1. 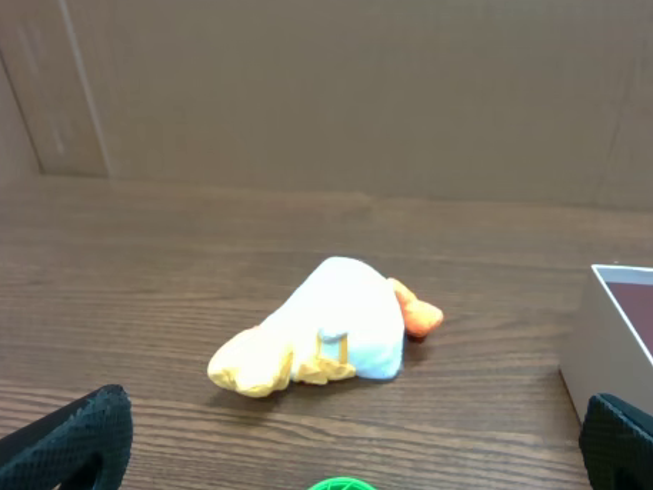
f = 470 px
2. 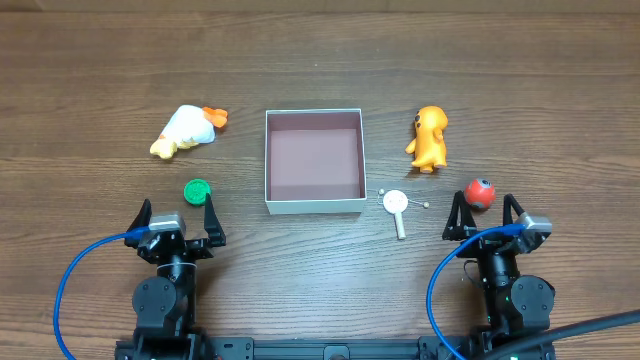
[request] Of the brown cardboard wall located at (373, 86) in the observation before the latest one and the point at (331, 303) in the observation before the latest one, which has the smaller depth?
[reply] The point at (331, 303) in the observation before the latest one
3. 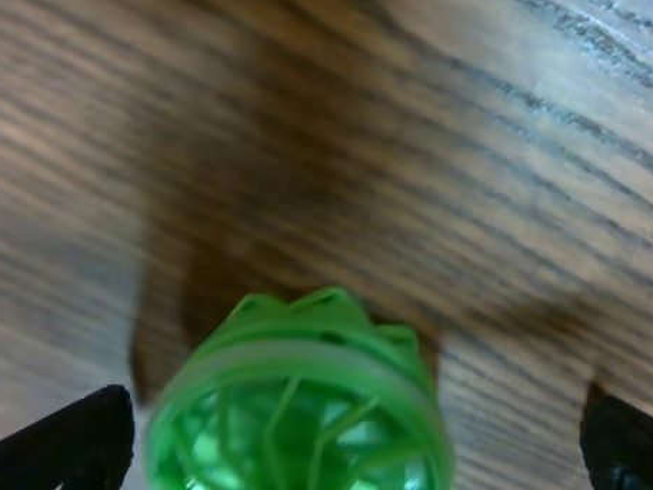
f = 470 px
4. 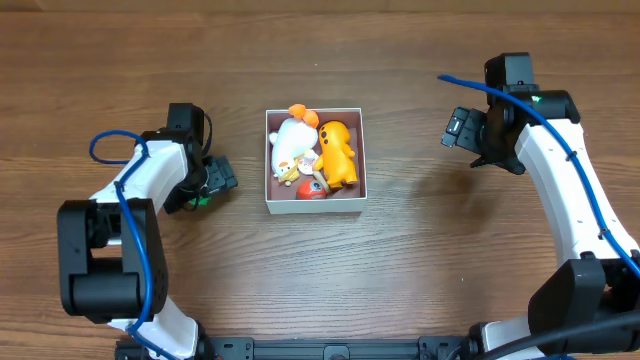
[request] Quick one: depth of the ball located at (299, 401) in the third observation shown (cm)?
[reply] 7.1 cm
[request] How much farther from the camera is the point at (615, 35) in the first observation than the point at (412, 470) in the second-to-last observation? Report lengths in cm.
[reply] 40.1 cm
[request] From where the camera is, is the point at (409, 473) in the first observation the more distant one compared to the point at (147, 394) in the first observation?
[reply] No
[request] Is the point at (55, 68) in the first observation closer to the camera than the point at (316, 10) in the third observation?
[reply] No
